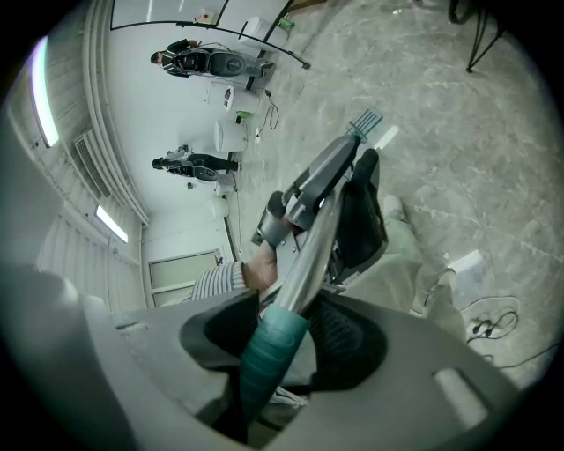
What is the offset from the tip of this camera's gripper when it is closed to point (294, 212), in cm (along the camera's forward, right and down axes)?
(4.3, 2.0, -6.7)

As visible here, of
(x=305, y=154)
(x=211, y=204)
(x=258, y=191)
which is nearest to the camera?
(x=305, y=154)

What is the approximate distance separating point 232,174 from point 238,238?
1.522 meters

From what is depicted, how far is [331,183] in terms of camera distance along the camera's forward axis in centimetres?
12.8

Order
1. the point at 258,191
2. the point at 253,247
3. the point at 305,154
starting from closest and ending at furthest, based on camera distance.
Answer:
1. the point at 305,154
2. the point at 258,191
3. the point at 253,247

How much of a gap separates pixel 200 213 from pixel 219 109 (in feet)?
9.502

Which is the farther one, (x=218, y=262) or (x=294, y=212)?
(x=218, y=262)

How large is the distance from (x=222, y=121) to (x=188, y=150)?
1.071 m

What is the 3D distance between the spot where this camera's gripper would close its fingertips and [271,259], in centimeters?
5.7

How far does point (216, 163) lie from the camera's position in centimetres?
212.7

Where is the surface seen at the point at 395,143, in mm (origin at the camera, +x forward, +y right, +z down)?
(483, 557, -407)

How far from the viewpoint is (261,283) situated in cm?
16.1

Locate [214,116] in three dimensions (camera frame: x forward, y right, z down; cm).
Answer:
(192.8, -128.5, -203.3)

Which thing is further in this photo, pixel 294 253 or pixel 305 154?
pixel 305 154

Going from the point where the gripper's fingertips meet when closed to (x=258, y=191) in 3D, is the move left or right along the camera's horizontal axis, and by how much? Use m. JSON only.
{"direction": "left", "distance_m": 0.344}

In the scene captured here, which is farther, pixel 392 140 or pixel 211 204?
pixel 211 204

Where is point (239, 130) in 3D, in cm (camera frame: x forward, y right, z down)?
(190.4, -73.5, -157.9)

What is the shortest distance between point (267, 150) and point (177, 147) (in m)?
2.165

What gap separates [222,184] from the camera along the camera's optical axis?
267.5cm

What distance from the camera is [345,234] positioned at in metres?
0.132

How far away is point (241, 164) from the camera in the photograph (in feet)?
7.732

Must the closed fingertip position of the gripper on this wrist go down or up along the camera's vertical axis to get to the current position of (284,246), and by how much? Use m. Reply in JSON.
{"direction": "up", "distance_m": 0.029}

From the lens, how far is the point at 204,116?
1842 mm

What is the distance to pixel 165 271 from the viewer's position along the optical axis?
2.834 m

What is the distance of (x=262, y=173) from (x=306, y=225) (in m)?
1.708

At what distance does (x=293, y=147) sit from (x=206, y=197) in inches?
137.72

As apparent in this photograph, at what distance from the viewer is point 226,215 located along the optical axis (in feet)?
12.234
